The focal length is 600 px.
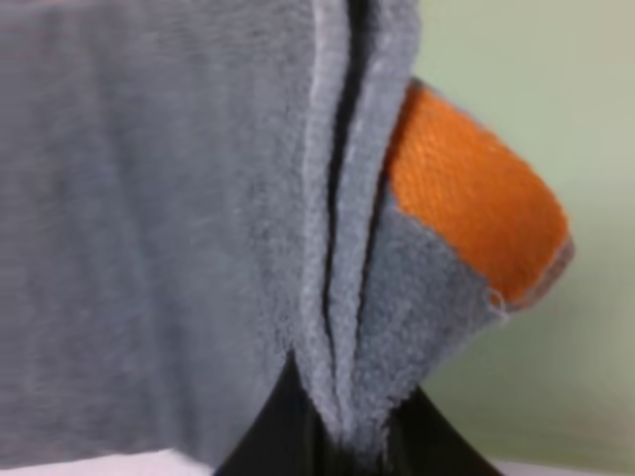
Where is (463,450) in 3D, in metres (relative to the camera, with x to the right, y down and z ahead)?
(0.020, 0.028, 0.082)

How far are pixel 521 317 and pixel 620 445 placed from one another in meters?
0.091

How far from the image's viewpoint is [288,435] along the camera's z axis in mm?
86

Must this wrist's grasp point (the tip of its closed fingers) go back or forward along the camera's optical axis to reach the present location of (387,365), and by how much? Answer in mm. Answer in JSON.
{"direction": "back", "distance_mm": 29}

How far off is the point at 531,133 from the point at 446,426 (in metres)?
0.186

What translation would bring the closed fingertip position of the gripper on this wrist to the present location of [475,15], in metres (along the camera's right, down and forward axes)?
(0.056, -0.117, 0.110)

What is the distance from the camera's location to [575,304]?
10.54 inches

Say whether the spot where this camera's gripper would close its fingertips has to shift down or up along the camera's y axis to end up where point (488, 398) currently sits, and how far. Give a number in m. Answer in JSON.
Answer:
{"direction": "down", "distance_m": 0.040}

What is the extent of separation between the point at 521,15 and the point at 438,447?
199 millimetres

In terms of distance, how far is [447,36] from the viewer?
0.753 feet

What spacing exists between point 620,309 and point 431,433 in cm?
22.3

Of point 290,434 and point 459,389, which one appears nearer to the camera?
point 290,434

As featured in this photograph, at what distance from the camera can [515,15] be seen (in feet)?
0.762

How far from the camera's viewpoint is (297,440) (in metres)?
0.085

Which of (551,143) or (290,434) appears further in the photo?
(551,143)

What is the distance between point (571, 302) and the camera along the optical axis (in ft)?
0.876

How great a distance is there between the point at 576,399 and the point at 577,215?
8.8cm

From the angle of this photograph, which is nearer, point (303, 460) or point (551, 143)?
point (303, 460)

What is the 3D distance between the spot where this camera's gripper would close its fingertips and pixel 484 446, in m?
0.185

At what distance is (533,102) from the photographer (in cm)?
24.2

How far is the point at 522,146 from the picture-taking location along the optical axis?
245 mm

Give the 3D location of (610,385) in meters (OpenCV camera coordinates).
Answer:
(0.137, 0.067, 0.282)

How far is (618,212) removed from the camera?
0.855 ft

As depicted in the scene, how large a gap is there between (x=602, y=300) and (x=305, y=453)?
22.8 centimetres

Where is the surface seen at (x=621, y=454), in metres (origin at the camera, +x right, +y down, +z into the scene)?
(0.148, 0.103, 0.293)
